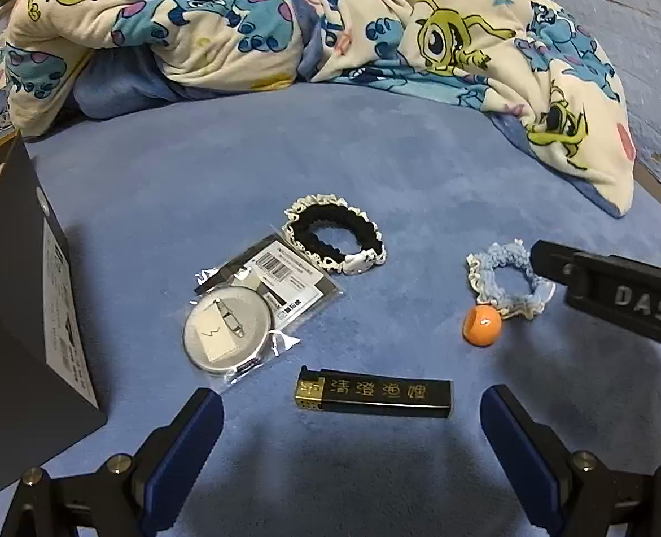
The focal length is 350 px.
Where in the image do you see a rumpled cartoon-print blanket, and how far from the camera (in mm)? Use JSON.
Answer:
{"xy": [306, 5], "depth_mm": 461}

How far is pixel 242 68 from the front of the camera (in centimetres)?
48.2

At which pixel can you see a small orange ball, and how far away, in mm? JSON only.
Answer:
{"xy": [482, 326], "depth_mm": 181}

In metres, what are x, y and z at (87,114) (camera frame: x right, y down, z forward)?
(-0.484, -0.313, 0.514)

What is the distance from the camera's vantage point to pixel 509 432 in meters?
0.08

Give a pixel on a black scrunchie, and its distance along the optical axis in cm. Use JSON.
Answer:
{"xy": [335, 241], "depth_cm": 25.0}

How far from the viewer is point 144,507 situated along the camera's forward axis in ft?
0.18

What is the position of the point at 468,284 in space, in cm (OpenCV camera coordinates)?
(9.4, 1.0, 22.4)

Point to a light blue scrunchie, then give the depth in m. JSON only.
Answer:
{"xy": [509, 282], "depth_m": 0.219}

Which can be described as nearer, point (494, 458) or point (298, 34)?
point (494, 458)

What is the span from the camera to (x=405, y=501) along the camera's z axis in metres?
0.13

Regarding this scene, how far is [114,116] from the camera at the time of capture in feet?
1.70

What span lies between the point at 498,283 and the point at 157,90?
1.957ft

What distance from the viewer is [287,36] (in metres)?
0.48

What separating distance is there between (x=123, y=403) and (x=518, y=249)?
278mm

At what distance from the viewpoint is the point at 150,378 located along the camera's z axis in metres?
0.18

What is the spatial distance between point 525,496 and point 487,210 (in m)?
0.26

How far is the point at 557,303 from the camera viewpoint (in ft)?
0.69

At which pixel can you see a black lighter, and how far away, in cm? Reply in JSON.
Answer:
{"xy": [375, 393], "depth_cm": 16.0}

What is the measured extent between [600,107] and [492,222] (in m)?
0.28

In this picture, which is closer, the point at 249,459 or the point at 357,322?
the point at 249,459

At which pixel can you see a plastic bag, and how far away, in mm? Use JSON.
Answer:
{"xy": [244, 314], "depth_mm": 195}

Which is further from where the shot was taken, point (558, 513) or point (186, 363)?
point (186, 363)
